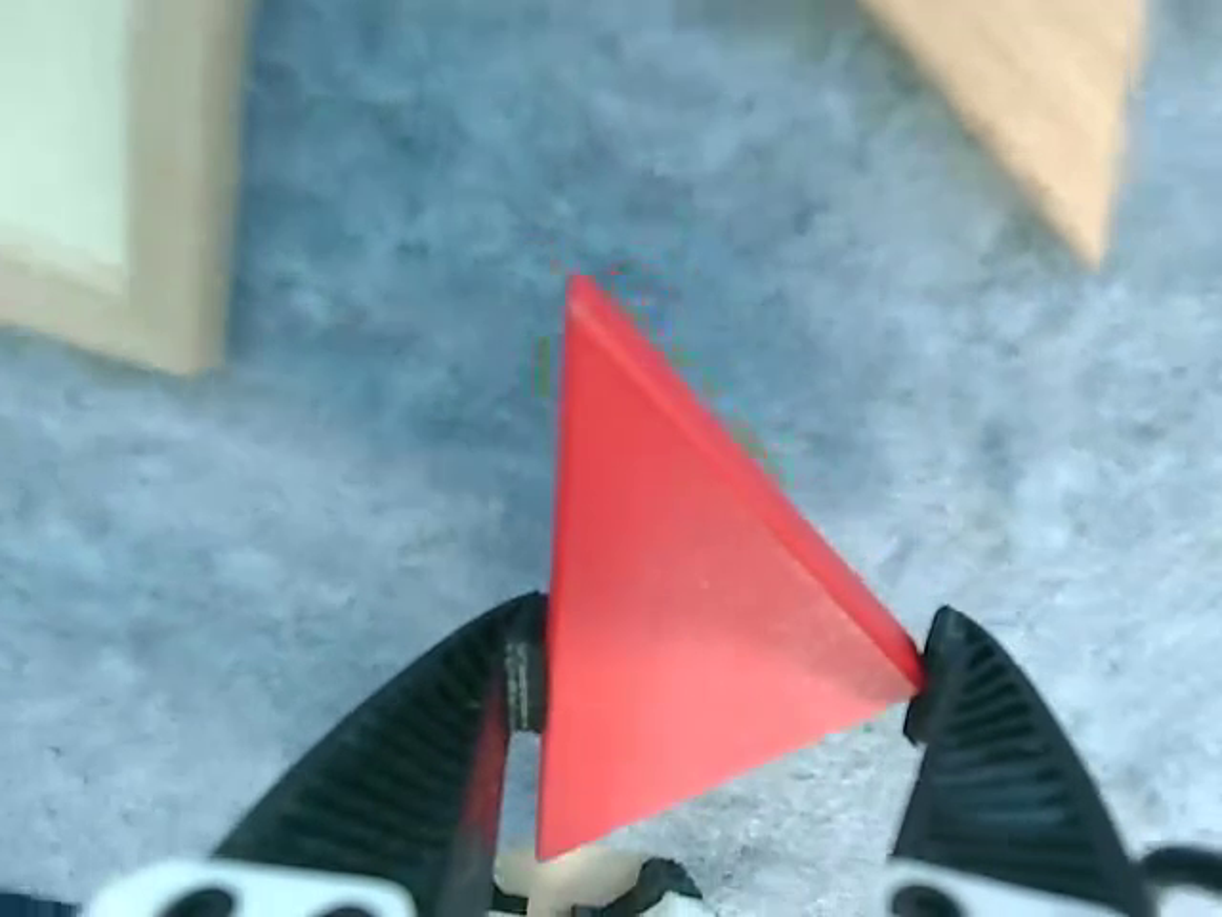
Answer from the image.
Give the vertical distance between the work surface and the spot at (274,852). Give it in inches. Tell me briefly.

Its height is 2.6 inches.

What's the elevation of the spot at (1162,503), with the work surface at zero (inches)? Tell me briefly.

Its height is 0.0 inches.

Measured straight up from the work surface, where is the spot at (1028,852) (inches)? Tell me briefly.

Its height is 2.4 inches.

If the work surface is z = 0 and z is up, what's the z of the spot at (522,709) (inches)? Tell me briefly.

Its height is 1.2 inches.

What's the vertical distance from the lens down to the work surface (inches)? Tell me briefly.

The camera is at 4.5 inches.

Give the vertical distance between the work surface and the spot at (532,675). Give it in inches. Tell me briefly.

Its height is 1.2 inches.

